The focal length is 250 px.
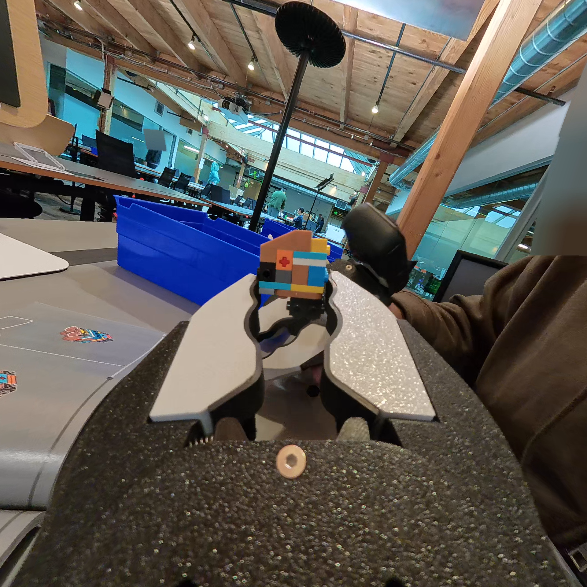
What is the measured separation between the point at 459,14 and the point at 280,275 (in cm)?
247.9

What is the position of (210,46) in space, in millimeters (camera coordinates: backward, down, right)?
(-4220, -4235, -1427)

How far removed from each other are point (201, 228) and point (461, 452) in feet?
1.855

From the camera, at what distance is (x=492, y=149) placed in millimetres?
3540

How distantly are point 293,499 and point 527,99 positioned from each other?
4769 mm

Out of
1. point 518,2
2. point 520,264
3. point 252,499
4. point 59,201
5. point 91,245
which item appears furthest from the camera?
point 59,201

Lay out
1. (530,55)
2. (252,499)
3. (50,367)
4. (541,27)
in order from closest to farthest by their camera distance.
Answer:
(252,499)
(50,367)
(541,27)
(530,55)

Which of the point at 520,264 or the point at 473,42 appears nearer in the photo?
the point at 520,264

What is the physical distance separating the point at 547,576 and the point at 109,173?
305.1cm

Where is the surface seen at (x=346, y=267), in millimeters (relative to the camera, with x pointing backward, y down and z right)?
(-242, -26, 53)

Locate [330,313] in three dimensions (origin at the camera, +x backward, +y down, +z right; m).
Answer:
(-0.102, 0.008, 0.015)

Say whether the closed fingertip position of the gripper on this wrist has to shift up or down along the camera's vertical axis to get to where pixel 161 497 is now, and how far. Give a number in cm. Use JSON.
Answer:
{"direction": "down", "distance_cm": 4.6}

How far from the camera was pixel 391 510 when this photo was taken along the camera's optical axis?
4.3cm

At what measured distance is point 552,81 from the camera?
2.661 meters

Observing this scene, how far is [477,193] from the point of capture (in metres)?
4.228

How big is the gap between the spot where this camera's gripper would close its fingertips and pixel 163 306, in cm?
24.4

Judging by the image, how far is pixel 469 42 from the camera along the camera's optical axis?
7.967ft

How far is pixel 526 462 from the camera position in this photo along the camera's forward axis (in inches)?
9.60

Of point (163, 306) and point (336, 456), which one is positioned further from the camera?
point (163, 306)

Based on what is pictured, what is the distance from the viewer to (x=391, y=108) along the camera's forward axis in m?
4.492

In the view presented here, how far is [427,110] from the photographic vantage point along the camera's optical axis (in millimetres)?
4098

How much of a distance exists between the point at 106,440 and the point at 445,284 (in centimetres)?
104.8

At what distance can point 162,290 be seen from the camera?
0.359 m

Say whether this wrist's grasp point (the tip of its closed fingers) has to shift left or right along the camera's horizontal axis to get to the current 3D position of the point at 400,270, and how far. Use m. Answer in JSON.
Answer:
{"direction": "right", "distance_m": 0.084}

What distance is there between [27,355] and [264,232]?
2.931 ft

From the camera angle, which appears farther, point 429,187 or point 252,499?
point 429,187

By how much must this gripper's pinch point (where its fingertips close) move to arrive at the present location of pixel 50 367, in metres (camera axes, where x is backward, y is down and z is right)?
(-0.004, 0.053, -0.145)
